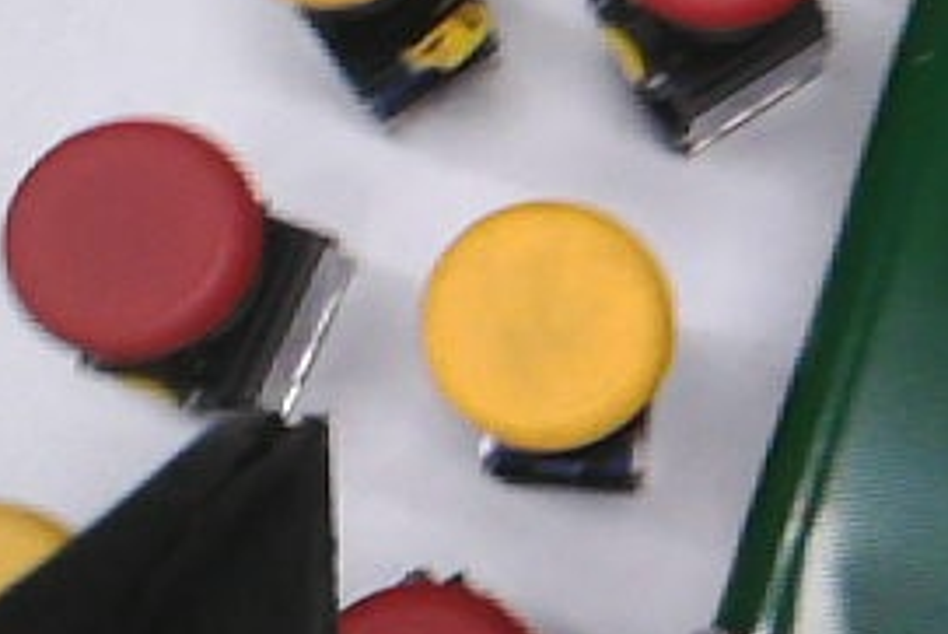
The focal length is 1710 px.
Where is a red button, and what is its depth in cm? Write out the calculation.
Location: (131, 229)
Opposite edges: (47, 326), (223, 150)
Apparent size = sqrt((223 - 47)**2 + (326 - 150)**2) = 249 px
Actual size ~ 3.6 cm
Depth = focal length * actual size / apparent size = 1710 * 3.6 / 249 = 24.7 cm
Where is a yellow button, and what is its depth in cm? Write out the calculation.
Location: (550, 334)
Opposite edges: (425, 327), (673, 327)
Apparent size = 673 - 425 = 248 px
Actual size ~ 3.7 cm
Depth = focal length * actual size / apparent size = 1710 * 3.7 / 248 = 25.5 cm
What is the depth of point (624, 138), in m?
0.344
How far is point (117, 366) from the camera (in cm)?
27.9
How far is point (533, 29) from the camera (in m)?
0.351
